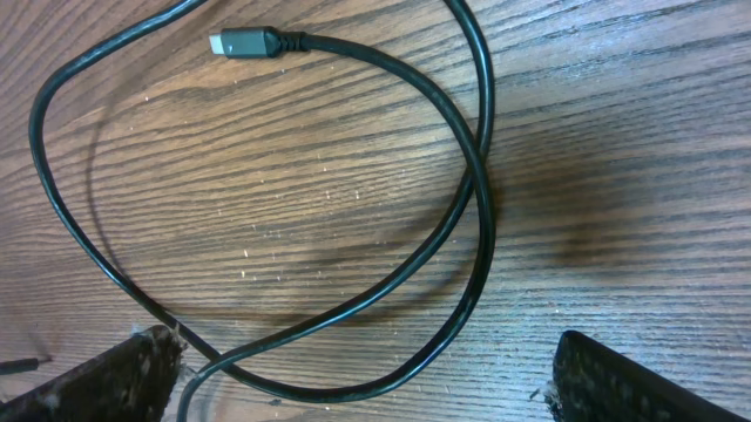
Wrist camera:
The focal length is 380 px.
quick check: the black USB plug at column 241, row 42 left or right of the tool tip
Left
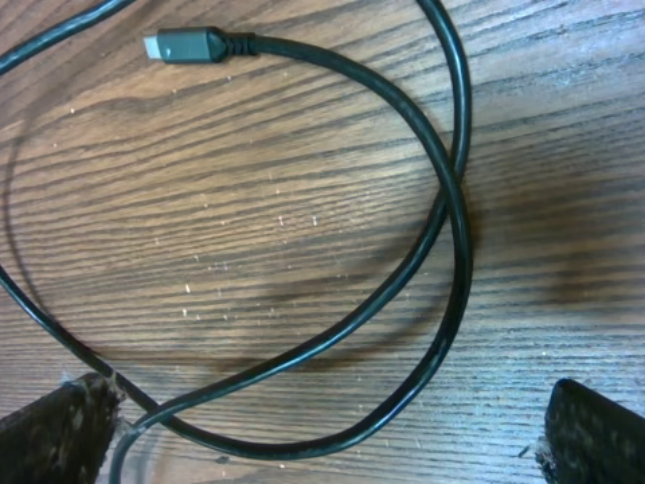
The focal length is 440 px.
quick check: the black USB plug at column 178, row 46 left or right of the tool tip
Left
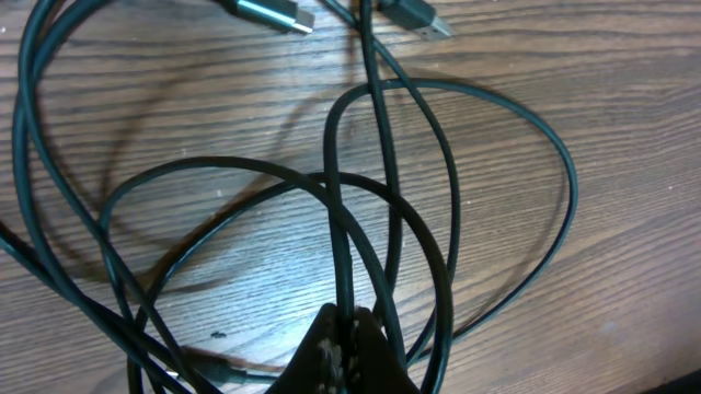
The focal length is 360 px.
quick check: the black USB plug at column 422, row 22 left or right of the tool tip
Right
